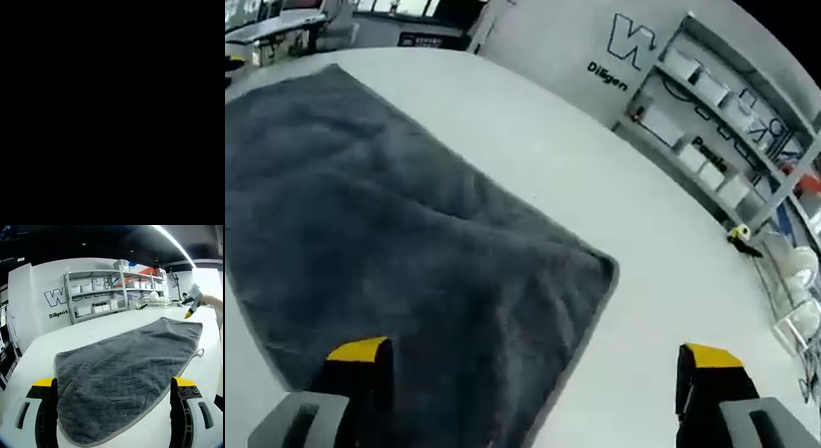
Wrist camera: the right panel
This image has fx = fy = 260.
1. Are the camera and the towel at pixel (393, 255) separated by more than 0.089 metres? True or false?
True
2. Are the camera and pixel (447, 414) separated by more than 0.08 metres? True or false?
True
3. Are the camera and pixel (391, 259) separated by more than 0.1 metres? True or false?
True
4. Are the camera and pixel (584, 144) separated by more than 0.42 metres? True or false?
True
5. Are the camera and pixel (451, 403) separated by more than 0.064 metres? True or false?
True
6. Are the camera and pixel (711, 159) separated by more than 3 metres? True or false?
False
